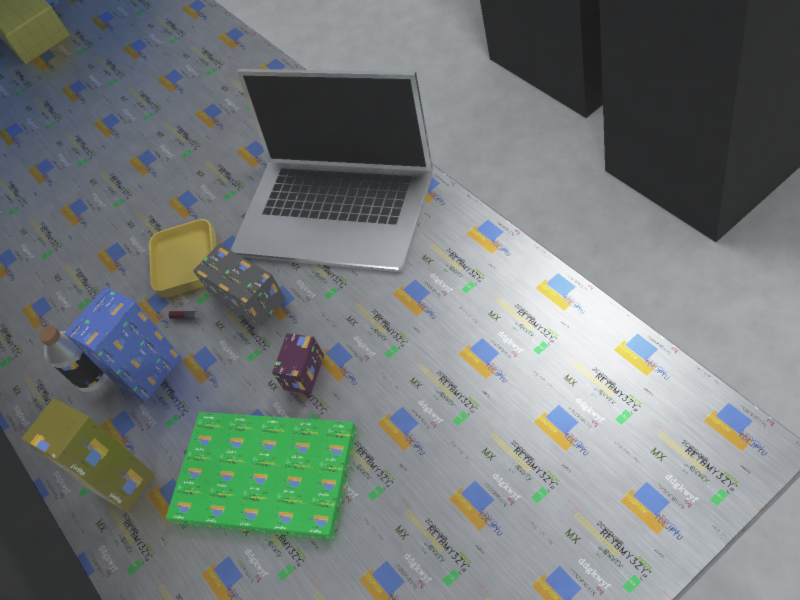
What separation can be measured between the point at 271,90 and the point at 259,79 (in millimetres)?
28

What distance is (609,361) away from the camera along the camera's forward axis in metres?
1.314

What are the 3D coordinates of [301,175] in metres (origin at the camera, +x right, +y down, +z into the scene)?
(-0.186, -0.235, 1.649)

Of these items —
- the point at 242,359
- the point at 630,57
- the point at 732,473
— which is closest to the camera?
the point at 732,473

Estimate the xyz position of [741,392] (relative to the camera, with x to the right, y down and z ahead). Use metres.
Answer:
(0.802, 0.217, 2.054)

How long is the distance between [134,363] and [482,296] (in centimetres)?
57.0

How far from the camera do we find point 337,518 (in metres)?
1.267

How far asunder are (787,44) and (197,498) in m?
1.527

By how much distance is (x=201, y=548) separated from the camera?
1289 mm

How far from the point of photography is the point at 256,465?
1320mm

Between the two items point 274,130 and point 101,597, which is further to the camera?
point 274,130

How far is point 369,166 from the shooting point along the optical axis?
162.2cm

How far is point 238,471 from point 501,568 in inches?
16.49

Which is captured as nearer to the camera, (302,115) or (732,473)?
(732,473)

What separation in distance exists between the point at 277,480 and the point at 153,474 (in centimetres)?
21.8

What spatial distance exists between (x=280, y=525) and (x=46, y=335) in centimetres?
49.1

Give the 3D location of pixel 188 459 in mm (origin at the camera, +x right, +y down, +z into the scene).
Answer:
(-327, 246, 1351)

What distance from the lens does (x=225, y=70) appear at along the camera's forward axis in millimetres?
1890

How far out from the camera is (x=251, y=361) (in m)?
1.455

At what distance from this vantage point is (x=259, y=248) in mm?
1572

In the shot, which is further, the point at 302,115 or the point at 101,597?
the point at 302,115

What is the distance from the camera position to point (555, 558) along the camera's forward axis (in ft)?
3.844

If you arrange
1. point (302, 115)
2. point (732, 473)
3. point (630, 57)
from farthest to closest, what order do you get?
point (630, 57) > point (302, 115) > point (732, 473)
